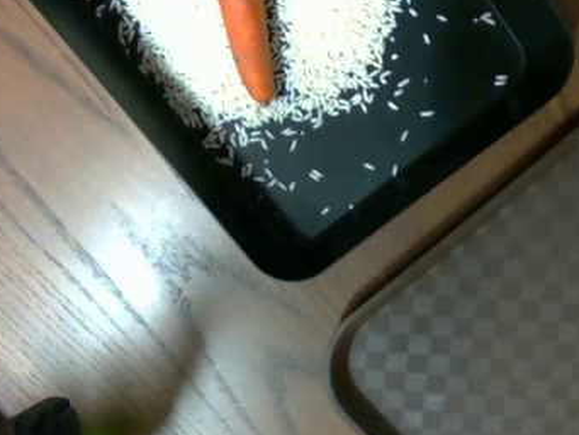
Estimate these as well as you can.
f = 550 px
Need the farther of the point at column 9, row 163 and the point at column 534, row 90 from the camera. point at column 9, row 163
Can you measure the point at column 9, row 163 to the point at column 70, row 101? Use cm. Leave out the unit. 5
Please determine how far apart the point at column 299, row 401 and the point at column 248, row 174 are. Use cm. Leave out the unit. 15
